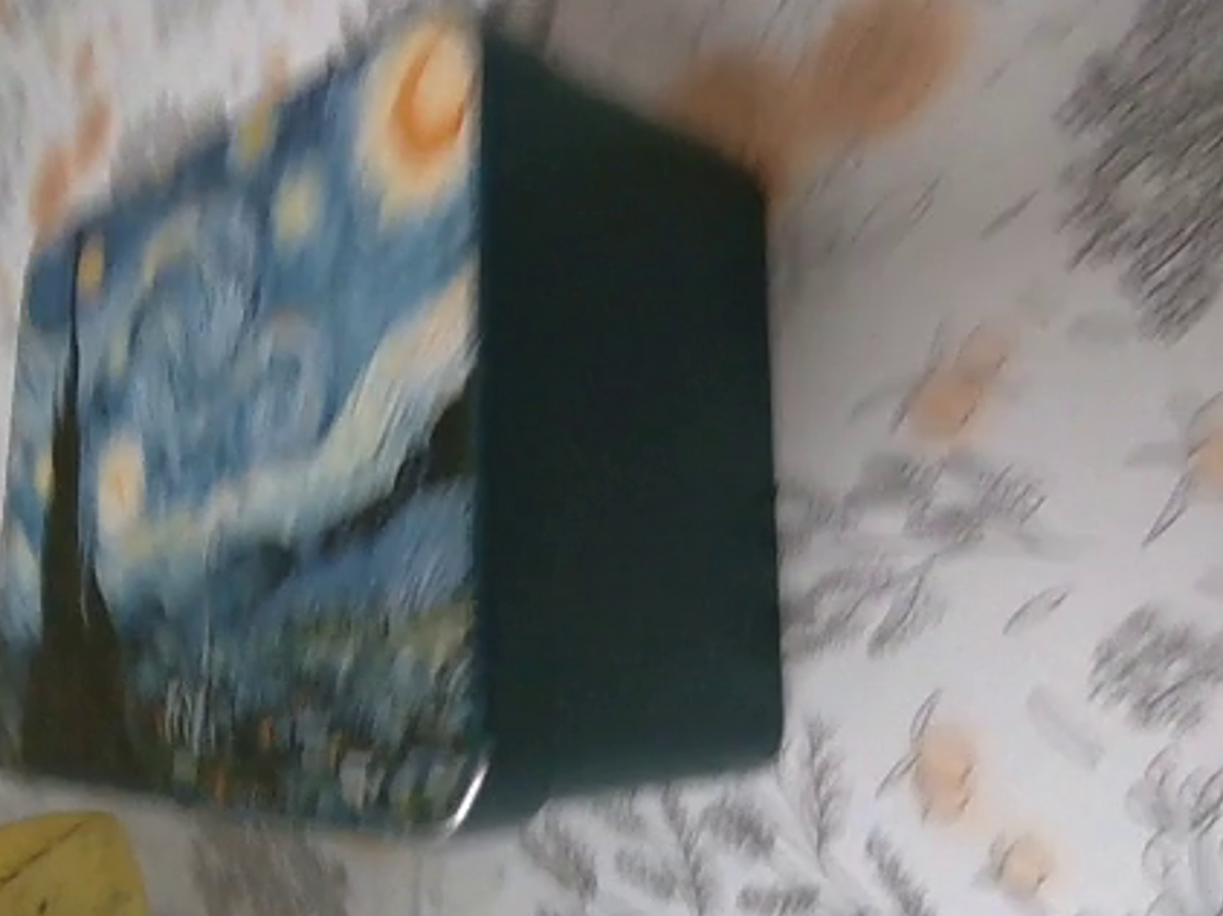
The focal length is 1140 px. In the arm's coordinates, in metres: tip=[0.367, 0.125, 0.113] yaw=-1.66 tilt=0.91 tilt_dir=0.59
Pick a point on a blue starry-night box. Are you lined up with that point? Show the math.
Blue starry-night box: pixel (392, 511)
Going straight down, the gripper lands at: (1115, 770)
Error right in the picture ≈ -0.079 m
Error up in the picture ≈ 0.040 m
Picture right, in the arm's axes = (cos(yaw), sin(yaw)) = (cos(-1.66), sin(-1.66)) = (-0.089, -0.996)
Picture up, in the arm's axes = (-sin(yaw), cos(yaw)) = (0.996, -0.089)
Move = error right × picture right + error up × picture up = -0.079 × (-0.089, -0.996) + 0.040 × (0.996, -0.089) = (0.047, 0.075) m
Target = tip + move = (0.367, 0.125) + (0.047, 0.075) = (0.414, 0.200) m
Length of the move = √(0.047² + 0.075²) = 0.089 m
Lined up (within 0.02 m)? 0.089 ≥ 0.02, so no
